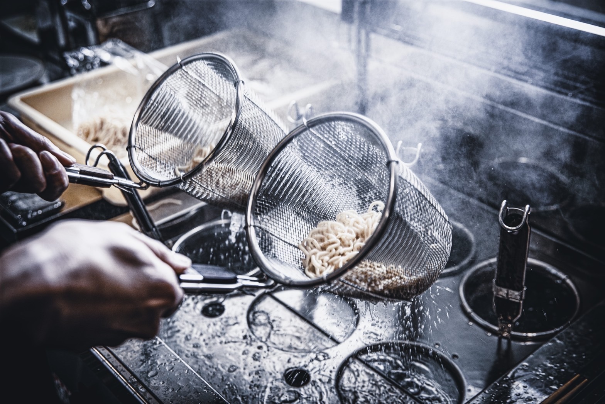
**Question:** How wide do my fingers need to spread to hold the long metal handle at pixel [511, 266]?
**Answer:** approx. 0.026 m

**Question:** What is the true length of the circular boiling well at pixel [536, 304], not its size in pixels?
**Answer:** approx. 0.121 m

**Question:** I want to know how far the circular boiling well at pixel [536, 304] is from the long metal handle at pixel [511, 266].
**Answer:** approx. 0.116 m

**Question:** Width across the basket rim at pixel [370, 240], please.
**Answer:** approx. 0.150 m

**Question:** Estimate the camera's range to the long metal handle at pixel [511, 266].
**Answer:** approx. 0.739 m

